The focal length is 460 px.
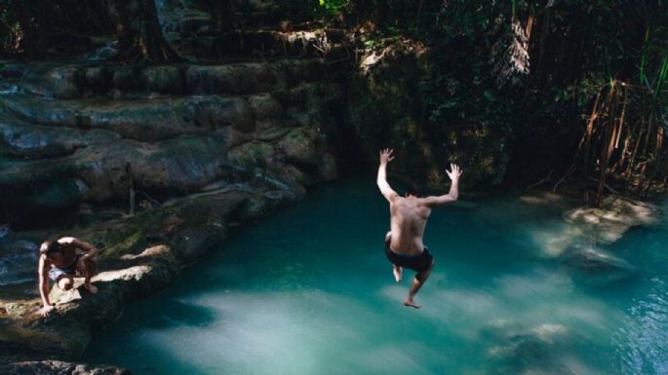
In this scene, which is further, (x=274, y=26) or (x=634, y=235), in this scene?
(x=274, y=26)

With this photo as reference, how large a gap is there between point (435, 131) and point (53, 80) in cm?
858

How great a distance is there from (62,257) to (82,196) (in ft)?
9.32

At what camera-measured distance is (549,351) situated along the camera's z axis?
219 inches

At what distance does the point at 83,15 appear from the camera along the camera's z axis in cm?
1402

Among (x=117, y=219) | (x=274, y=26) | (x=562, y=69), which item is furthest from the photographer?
(x=274, y=26)

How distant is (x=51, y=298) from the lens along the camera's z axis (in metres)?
5.89

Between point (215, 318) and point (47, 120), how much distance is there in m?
5.78

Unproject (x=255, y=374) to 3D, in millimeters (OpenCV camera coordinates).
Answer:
(-886, 2101, 5164)

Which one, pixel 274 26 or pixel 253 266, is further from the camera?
pixel 274 26

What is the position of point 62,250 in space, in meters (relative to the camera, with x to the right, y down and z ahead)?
(-3.27, 0.77, 5.55)

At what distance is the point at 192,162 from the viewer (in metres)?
9.13

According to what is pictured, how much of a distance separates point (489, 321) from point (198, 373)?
12.2ft

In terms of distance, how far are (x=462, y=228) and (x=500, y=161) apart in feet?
7.62

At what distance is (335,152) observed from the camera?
11773 millimetres

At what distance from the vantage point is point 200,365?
526 cm

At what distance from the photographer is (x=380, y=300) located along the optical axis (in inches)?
259

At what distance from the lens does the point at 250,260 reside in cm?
767

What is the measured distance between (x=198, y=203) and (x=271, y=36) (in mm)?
6486

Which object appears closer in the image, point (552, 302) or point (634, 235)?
point (552, 302)

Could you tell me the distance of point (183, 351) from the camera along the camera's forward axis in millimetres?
5496

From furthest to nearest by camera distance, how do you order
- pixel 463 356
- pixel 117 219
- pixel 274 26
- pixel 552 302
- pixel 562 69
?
pixel 274 26 > pixel 562 69 > pixel 117 219 > pixel 552 302 > pixel 463 356

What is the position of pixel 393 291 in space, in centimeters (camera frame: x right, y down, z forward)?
(87, 153, 676)
